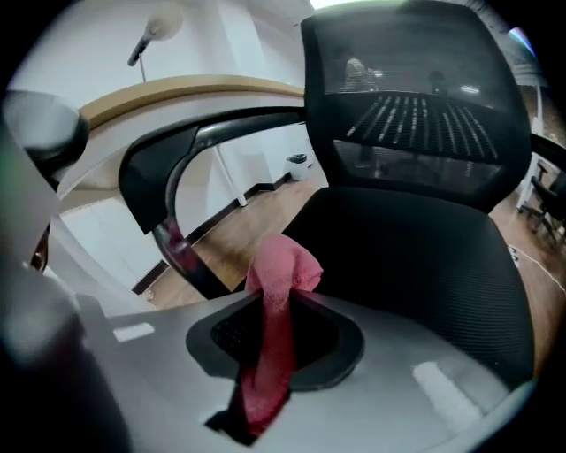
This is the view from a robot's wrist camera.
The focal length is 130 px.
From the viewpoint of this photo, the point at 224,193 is 1.27 meters away.
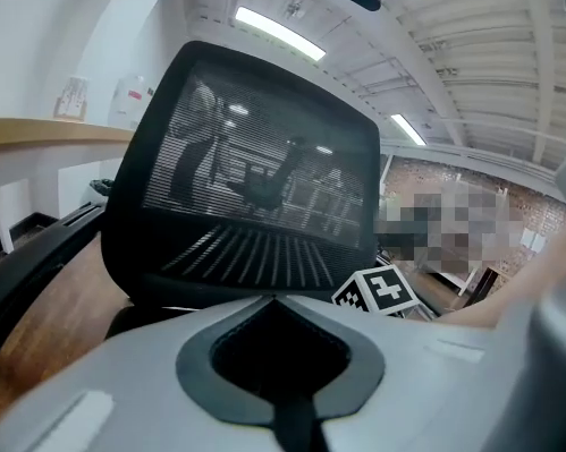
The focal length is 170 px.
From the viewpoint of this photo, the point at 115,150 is 0.26 meters away.
